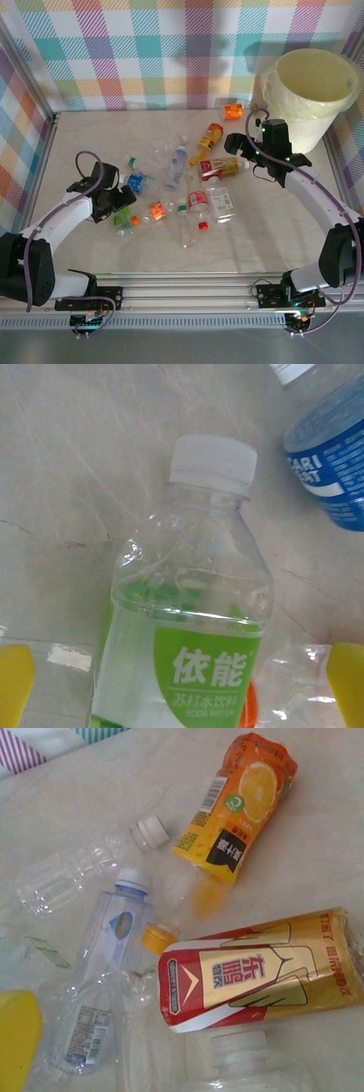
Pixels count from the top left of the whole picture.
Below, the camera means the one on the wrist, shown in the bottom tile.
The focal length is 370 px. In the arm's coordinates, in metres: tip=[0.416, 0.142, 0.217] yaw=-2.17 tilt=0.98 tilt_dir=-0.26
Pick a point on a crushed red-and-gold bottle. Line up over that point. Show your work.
Crushed red-and-gold bottle: at (267, 971)
Going straight down, the gripper lands at: (349, 1027)
Gap right in the image ≈ -0.035 m
Gap up in the image ≈ 0.032 m
Image right, in the arm's axes = (cos(yaw), sin(yaw)) = (cos(-2.17), sin(-2.17)) = (-0.564, -0.826)
Image up, in the arm's axes = (-sin(yaw), cos(yaw)) = (0.826, -0.564)
Move = gap right × image right + gap up × image up = -0.035 × (-0.564, -0.826) + 0.032 × (0.826, -0.564) = (0.046, 0.011) m
New position = tip + move = (0.416, 0.142) + (0.046, 0.011) = (0.462, 0.153) m
Length of the move = √(0.046² + 0.011²) = 0.047 m
Lined up already (within 0.02 m)? 0.047 ≥ 0.02, so no
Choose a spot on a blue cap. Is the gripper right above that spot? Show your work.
Blue cap: at (133, 877)
Going straight down, the gripper lands at: (349, 1027)
Gap right in the image ≈ -0.173 m
Gap up in the image ≈ 0.135 m
Image right, in the arm's axes = (cos(yaw), sin(yaw)) = (cos(-2.17), sin(-2.17)) = (-0.564, -0.826)
Image up, in the arm's axes = (-sin(yaw), cos(yaw)) = (0.826, -0.564)
Move = gap right × image right + gap up × image up = -0.173 × (-0.564, -0.826) + 0.135 × (0.826, -0.564) = (0.209, 0.067) m
New position = tip + move = (0.416, 0.142) + (0.209, 0.067) = (0.625, 0.209) m
Length of the move = √(0.209² + 0.067²) = 0.219 m
Lined up (within 0.02 m)? 0.219 ≥ 0.02, so no
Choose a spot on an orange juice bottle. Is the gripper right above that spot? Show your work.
Orange juice bottle: at (239, 807)
Going straight down, the gripper lands at: (349, 1027)
Gap right in the image ≈ -0.054 m
Gap up in the image ≈ 0.166 m
Image right, in the arm's axes = (cos(yaw), sin(yaw)) = (cos(-2.17), sin(-2.17)) = (-0.564, -0.826)
Image up, in the arm's axes = (-sin(yaw), cos(yaw)) = (0.826, -0.564)
Move = gap right × image right + gap up × image up = -0.054 × (-0.564, -0.826) + 0.166 × (0.826, -0.564) = (0.168, -0.049) m
New position = tip + move = (0.416, 0.142) + (0.168, -0.049) = (0.584, 0.093) m
Length of the move = √(0.168² + (-0.049)²) = 0.175 m
Lined up (within 0.02 m)? 0.175 ≥ 0.02, so no
